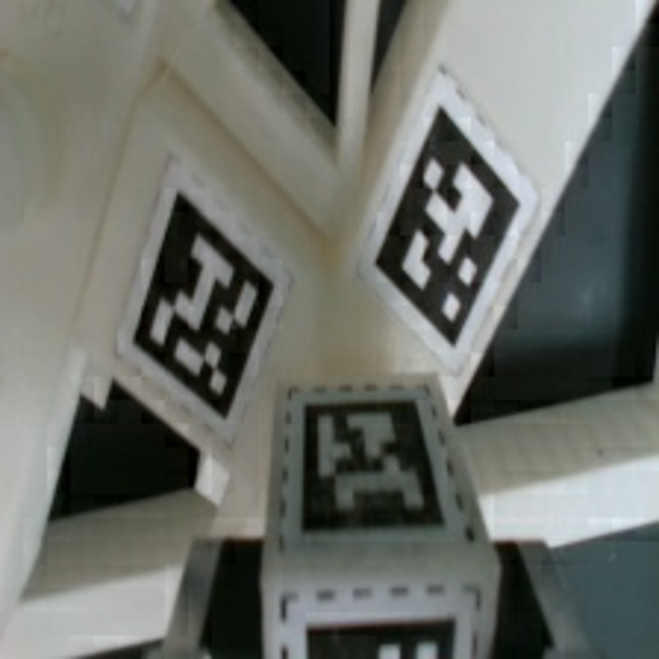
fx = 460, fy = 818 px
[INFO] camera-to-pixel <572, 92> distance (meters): 0.084
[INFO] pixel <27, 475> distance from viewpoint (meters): 0.098
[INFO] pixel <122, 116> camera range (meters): 0.081
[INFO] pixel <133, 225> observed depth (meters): 0.086
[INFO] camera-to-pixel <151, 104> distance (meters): 0.082
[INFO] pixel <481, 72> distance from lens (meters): 0.082
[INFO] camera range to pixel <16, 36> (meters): 0.077
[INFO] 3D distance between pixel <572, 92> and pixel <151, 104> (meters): 0.075
